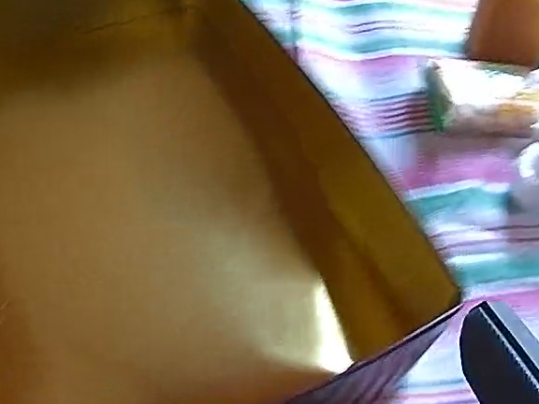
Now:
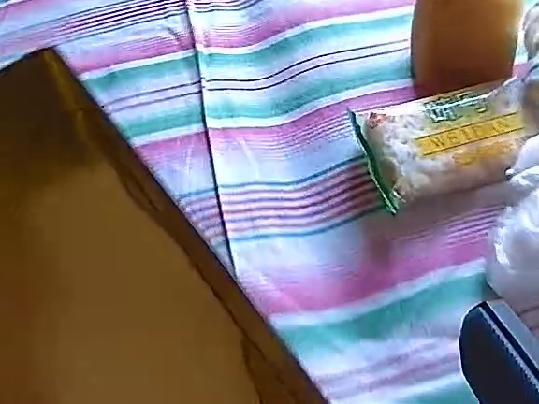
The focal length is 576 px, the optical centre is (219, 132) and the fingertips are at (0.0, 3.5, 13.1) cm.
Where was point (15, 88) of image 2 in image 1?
out of view
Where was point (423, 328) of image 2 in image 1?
[457, 217]
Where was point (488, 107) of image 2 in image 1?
[522, 81]
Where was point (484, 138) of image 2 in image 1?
[518, 99]
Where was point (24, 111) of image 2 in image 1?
out of view
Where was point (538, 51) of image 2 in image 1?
out of view
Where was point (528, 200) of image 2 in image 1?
out of view
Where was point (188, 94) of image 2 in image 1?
[282, 21]
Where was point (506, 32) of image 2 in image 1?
out of view
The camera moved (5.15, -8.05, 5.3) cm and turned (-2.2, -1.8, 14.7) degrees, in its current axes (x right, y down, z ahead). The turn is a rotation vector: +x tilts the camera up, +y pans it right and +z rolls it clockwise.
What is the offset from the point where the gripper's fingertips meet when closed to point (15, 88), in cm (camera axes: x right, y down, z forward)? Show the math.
Same point in image 1: out of view, so can't triangulate
Depth by eye ≈ 29.9 cm
Right of the camera ≈ -11.1 cm
Down from the camera ≈ -2.4 cm
Offset = (right, down, depth) − fingertips = (-11.1, -2.4, 29.9) − (0.0, 3.5, 13.1) = (-11.1, -5.9, 16.8) cm
Between the fingers? no
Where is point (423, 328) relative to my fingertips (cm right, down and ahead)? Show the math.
Same point in image 1: (457, 217)
Lens distortion: too large to triangulate
Depth by eye ≈ 21.7 cm
Right of the camera ≈ 8.4 cm
Down from the camera ≈ 8.1 cm
Offset = (right, down, depth) − fingertips = (8.4, 8.1, 21.7) − (0.0, 3.5, 13.1) = (8.4, 4.6, 8.6) cm
Between the fingers? no
